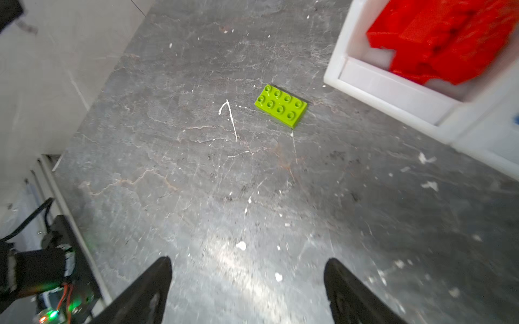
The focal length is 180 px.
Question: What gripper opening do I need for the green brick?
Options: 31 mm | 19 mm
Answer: 31 mm

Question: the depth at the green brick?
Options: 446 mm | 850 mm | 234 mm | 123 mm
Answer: 234 mm

